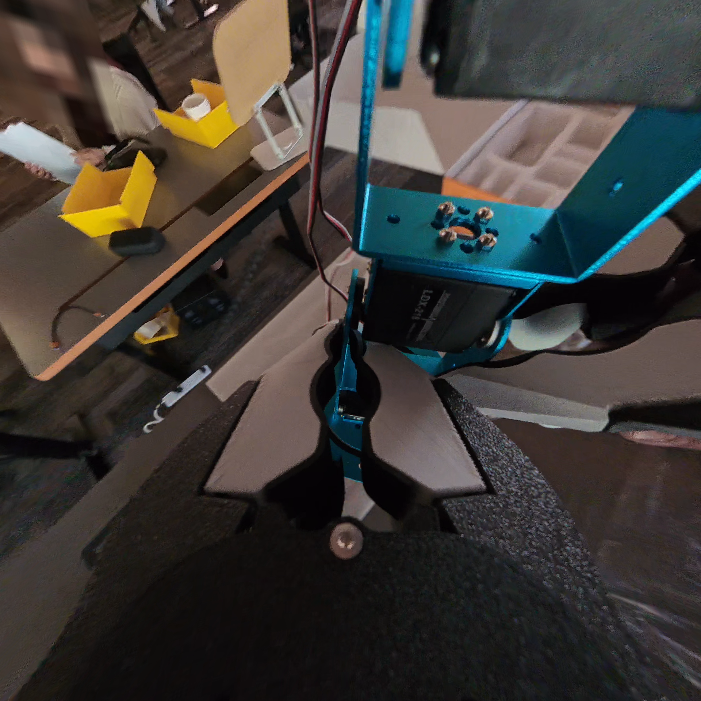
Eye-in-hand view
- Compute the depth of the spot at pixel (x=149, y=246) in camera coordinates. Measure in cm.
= 92.4
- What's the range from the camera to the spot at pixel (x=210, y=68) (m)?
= 3.261
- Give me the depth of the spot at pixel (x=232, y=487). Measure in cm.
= 6.4
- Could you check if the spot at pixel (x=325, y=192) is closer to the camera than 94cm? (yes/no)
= no
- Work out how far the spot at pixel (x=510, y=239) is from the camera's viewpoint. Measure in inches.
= 3.2
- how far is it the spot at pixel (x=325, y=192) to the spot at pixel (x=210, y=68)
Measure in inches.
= 103.5
